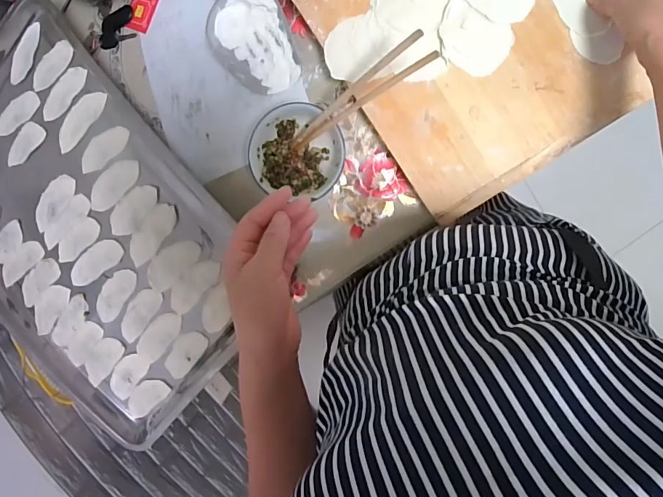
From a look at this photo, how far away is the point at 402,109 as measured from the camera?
492mm

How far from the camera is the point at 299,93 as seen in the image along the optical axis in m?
0.55

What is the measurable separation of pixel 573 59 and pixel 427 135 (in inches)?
7.98

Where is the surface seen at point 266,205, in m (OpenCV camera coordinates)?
(-0.061, -0.039, 0.410)

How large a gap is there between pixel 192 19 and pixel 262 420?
0.51 metres

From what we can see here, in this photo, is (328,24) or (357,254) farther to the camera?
(357,254)

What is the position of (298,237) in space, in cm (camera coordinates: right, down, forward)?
(-3.3, -1.0, 43.8)

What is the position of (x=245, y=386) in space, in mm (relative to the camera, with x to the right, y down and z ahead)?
(-77, 115, 363)

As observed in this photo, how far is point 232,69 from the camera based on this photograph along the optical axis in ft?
1.74

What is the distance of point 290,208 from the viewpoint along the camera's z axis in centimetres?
42.4

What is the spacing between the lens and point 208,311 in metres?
0.61

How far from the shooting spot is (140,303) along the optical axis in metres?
0.61

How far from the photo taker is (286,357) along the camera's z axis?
374 millimetres

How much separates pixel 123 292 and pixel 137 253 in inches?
2.49

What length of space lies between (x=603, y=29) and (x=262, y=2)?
0.42 metres

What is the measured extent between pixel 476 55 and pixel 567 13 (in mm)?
127

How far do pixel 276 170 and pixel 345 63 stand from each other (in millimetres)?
154

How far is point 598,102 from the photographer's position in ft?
1.46

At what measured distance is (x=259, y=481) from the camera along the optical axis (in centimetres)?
35.5
